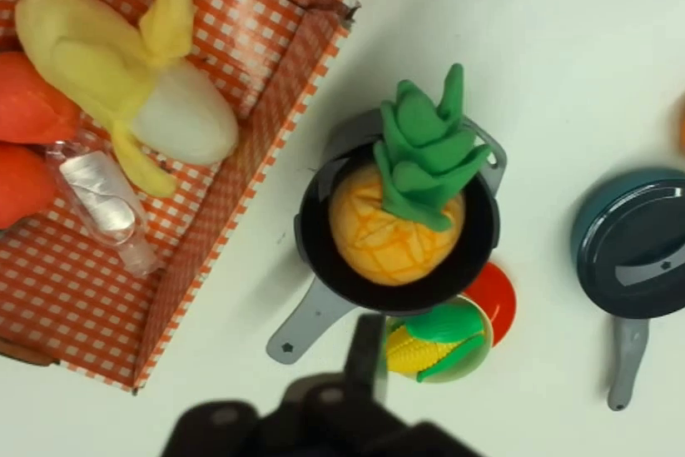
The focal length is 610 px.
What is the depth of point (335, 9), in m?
0.29
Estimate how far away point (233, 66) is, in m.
0.37
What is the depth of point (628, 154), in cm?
42.7
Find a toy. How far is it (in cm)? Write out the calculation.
Location: (21, 113)
Edges: (19, 142), (32, 65)
Size in the image = √((32 − 19)² + (142 − 65)²) = 78 px
True size ≈ 4.4 cm
Depth = focal length × true size / size in the image = 610 × 4.4 / 78 = 34.4 cm
